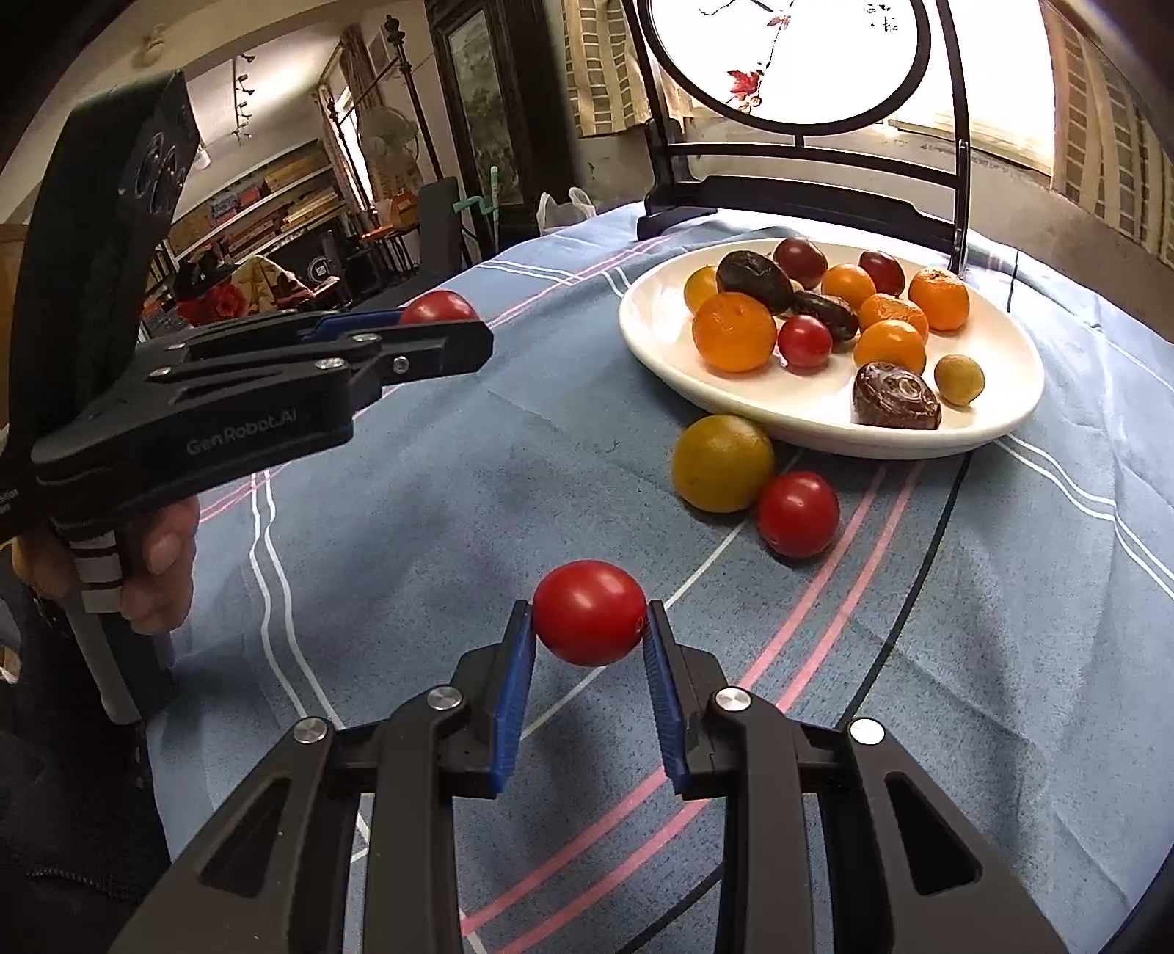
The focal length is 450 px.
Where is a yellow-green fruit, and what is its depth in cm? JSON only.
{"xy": [722, 463], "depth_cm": 15.3}
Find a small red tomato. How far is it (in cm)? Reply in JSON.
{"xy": [800, 512], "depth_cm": 13.8}
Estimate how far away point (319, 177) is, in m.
3.105
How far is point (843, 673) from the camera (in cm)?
11.9
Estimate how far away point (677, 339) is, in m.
0.254
